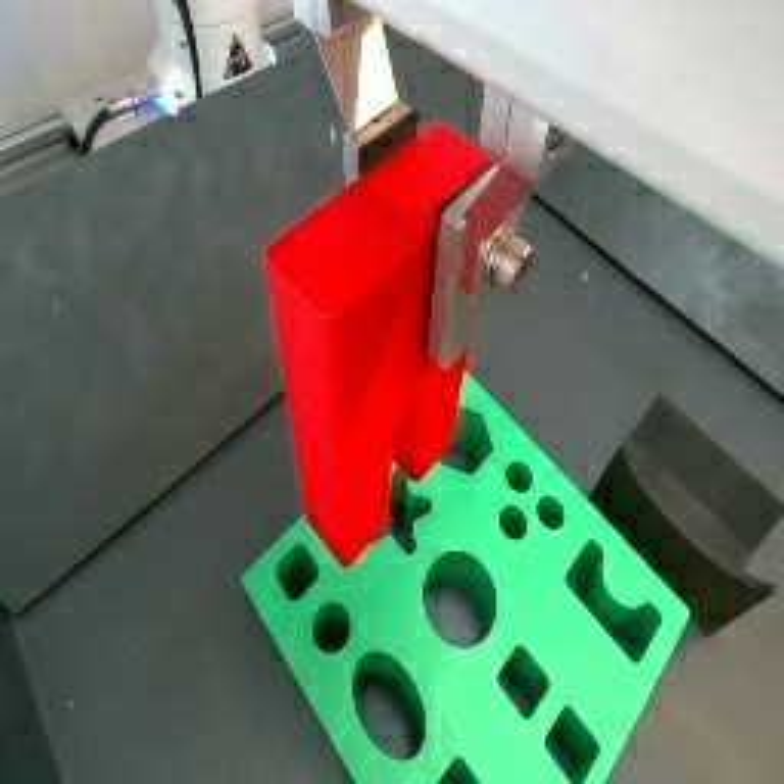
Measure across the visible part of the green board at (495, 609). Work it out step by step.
Physical size ≈ 22.8 cm
Edge pixels: (340, 753), (599, 514)
Size in the image = √((599 - 340)² + (753 - 514)²) = 352 px
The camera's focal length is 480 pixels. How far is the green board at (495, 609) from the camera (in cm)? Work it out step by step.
Depth = focal length · physical size / size in the image = 480 · 22.8 / 352 = 31.1 cm
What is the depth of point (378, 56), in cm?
12.6
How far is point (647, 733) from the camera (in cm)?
34.5
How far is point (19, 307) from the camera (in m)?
0.302
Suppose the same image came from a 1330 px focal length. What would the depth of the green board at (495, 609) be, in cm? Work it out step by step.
Depth = focal length · physical size / size in the image = 1330 · 22.8 / 352 = 86.1 cm
